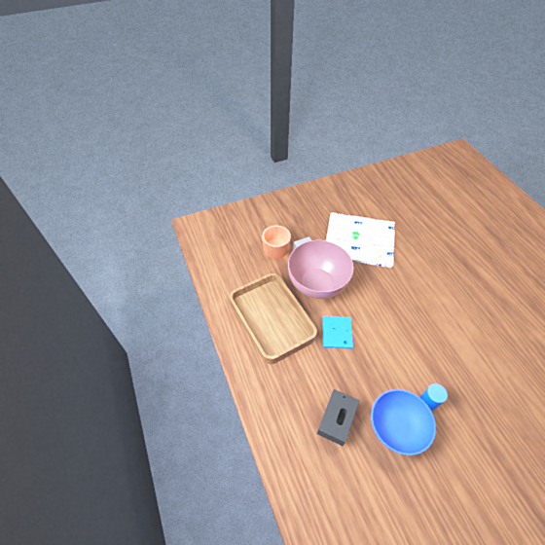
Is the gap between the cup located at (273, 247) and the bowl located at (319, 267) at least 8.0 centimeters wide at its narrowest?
No.
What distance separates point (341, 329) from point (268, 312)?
~19.2 centimeters.
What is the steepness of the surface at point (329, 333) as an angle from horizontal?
~2°.
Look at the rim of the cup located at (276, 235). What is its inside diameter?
~7.2 centimeters.
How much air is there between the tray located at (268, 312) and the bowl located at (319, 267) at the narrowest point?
~1.7 centimeters.
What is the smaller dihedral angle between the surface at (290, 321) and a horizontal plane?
~0°.
